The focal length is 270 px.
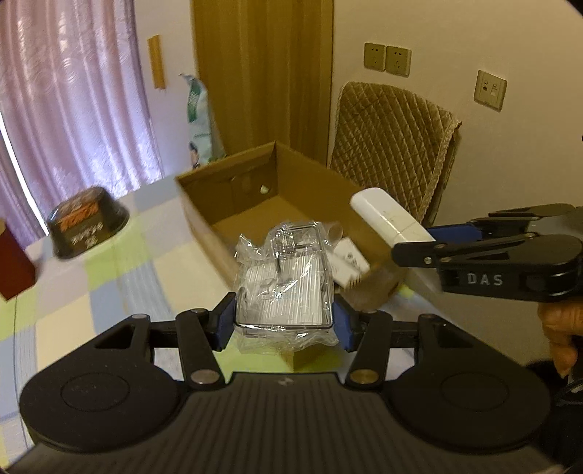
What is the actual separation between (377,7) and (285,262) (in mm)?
864

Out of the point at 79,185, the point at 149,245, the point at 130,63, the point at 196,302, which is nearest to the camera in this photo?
the point at 196,302

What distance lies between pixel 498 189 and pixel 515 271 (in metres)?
0.697

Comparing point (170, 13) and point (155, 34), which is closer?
point (170, 13)

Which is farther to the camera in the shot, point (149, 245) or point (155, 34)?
point (155, 34)

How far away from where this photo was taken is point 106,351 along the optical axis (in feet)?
0.198

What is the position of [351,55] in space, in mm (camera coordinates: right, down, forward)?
(222, -597, 753)

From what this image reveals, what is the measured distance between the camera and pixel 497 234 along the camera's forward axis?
16.7 cm

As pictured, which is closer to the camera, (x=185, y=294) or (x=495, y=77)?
(x=185, y=294)

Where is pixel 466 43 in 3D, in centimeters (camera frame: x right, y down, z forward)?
(46.2, -48.6, 45.0)

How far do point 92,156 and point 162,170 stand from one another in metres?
0.437

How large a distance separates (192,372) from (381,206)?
0.656ft

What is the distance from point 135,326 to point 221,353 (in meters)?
0.282

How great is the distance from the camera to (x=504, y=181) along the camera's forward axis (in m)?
0.552

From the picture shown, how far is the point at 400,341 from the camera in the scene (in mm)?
89

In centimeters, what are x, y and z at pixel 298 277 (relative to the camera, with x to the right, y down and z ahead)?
(0.7, 2.6, 15.7)

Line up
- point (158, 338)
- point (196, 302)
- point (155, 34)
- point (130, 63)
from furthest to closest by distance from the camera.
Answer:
point (130, 63), point (155, 34), point (196, 302), point (158, 338)

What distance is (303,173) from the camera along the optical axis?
0.483m

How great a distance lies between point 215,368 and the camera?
2.53 inches

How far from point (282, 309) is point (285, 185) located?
0.435 m

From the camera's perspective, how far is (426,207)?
0.708m

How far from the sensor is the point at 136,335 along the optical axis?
7.5cm

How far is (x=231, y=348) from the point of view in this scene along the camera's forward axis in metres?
0.338
